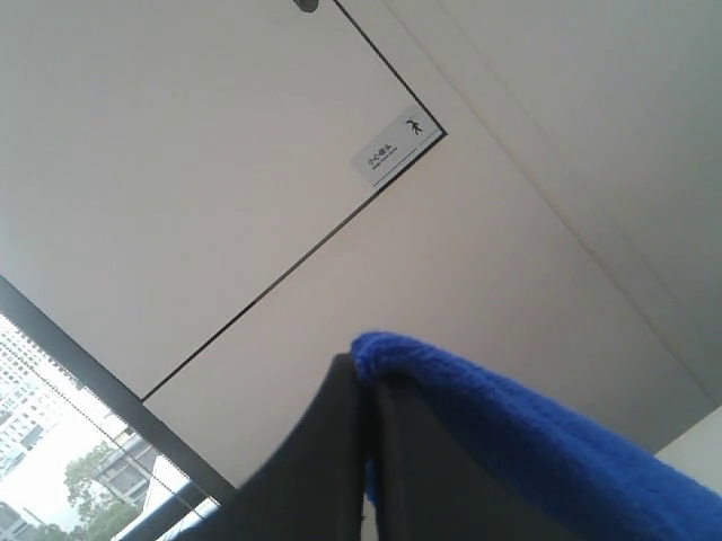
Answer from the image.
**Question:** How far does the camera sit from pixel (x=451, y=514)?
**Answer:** Around 0.06 m.

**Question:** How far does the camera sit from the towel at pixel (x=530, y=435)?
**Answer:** Around 0.10 m.

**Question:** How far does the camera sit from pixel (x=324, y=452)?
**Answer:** Around 0.08 m.

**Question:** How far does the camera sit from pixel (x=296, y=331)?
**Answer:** Around 0.99 m.

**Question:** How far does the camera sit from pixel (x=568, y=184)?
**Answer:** Around 0.96 m.

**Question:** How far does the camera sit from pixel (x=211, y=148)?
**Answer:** Around 0.91 m.

